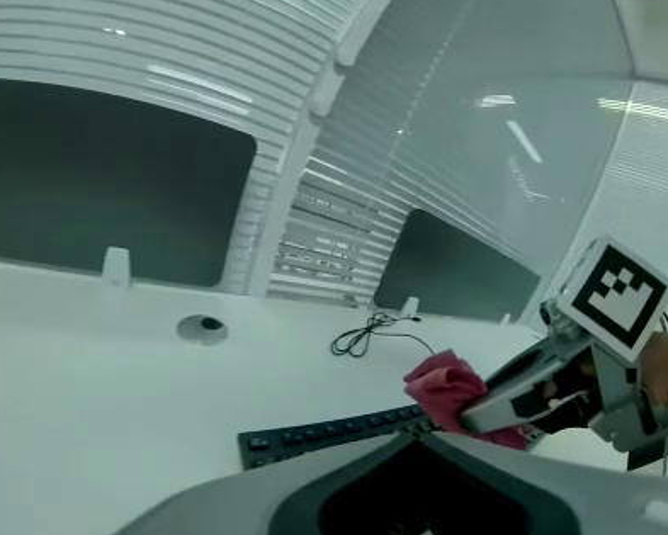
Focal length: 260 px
Query: Estimate the camera's range to the surface at (565, 454).
Result: 8.6 inches
Query: Estimate the camera's range to the surface at (364, 131).
Result: 18.4 inches
Query: Estimate the camera's range to the surface at (641, 274).
Result: 3.4 inches
Query: Estimate the camera's range to the surface at (203, 474).
Result: 6.4 inches
Query: Estimate the camera's range to the surface at (286, 228).
Result: 18.8 inches
